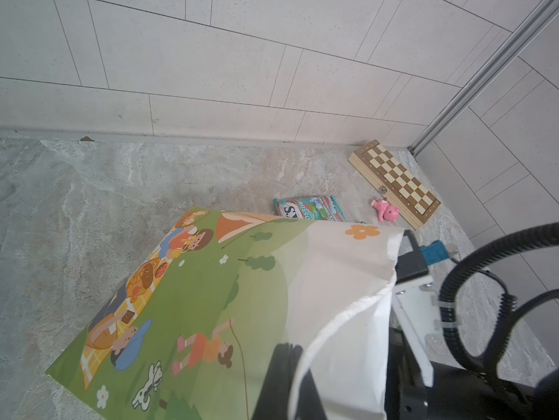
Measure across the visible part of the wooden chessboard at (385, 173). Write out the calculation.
Real size ≈ 24.1 cm
Opposite edges: (360, 148), (429, 217)
Size in pixels = sqrt((429 - 360)^2 + (217 - 148)^2) = 98 px
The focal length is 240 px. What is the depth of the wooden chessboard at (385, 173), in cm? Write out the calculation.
Depth = focal length * real size / size in pixels = 240 * 24.1 / 98 = 59.0 cm
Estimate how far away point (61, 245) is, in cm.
33.6
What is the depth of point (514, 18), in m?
0.550
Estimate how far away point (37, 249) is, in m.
0.325
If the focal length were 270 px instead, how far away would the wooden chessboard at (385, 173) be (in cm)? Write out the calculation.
Depth = focal length * real size / size in pixels = 270 * 24.1 / 98 = 66.4 cm
